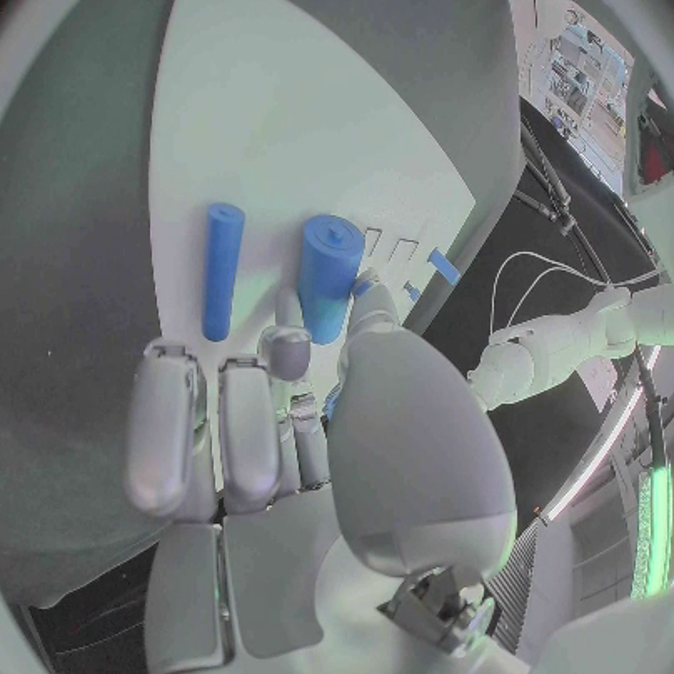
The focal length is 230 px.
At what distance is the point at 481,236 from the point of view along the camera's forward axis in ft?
1.679

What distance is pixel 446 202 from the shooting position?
21.5 cm

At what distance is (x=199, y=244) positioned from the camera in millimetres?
79

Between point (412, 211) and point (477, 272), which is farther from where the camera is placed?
point (477, 272)

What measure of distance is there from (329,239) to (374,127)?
0.056 metres

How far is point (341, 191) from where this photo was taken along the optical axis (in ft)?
0.378

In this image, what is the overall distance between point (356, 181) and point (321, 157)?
0.098 feet

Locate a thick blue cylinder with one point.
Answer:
(331,274)

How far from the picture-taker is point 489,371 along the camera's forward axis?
0.343 metres

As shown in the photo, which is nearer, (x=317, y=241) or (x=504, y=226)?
(x=317, y=241)

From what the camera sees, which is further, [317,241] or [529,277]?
[529,277]

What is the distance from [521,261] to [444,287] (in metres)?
0.338

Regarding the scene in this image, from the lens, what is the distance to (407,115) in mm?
107

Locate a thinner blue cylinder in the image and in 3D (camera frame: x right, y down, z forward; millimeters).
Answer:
(221,267), at (-44, -21, 78)

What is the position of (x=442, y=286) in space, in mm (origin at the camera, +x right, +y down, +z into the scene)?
(270, -107, 535)

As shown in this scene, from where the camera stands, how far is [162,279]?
75 millimetres

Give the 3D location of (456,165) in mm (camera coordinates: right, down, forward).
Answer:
(116, -136, 181)

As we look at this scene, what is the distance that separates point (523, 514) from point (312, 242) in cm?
131.8

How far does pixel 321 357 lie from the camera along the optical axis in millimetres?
232
